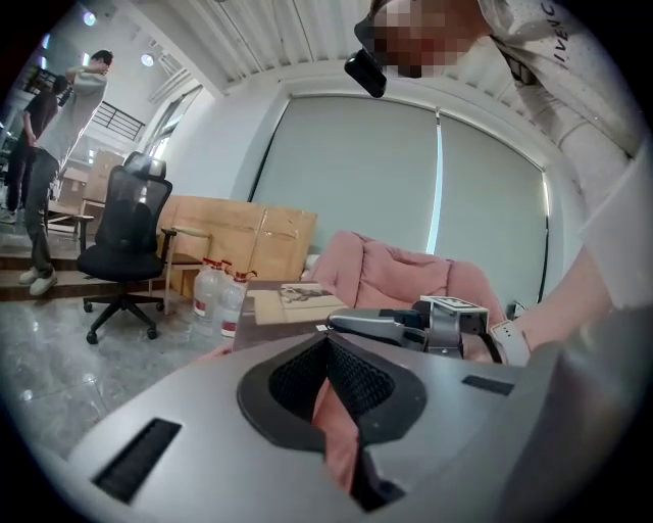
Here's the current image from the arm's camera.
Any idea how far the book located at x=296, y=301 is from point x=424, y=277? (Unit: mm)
478
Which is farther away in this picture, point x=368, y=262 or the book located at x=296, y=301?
point x=368, y=262
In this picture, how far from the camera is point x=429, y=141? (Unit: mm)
1067
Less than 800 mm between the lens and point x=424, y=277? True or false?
true
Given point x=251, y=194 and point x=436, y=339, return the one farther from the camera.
point x=251, y=194
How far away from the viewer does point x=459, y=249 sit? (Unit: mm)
1019
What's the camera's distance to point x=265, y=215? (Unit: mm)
1059
